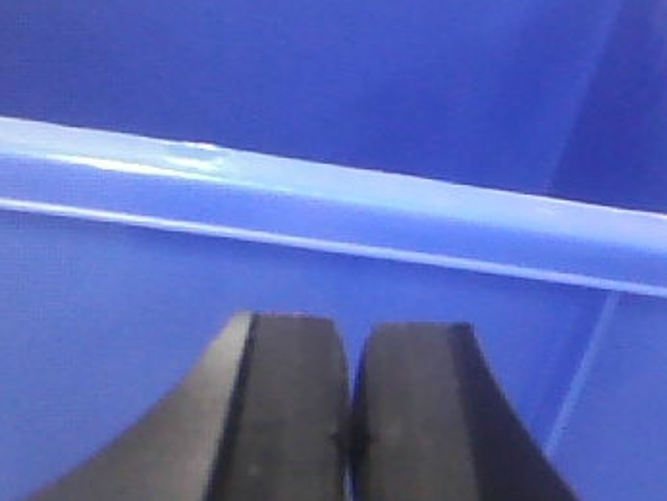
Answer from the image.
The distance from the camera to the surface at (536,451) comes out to 0.09 metres.
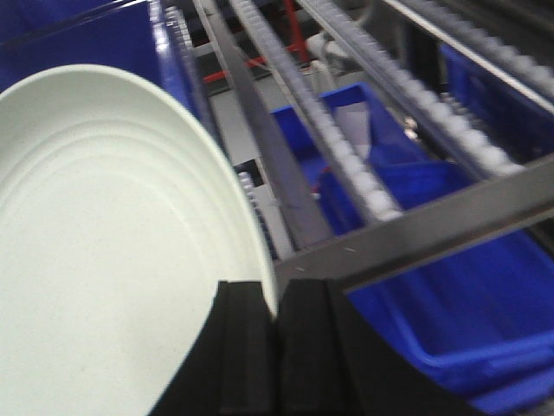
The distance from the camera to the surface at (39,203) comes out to 0.17 metres.
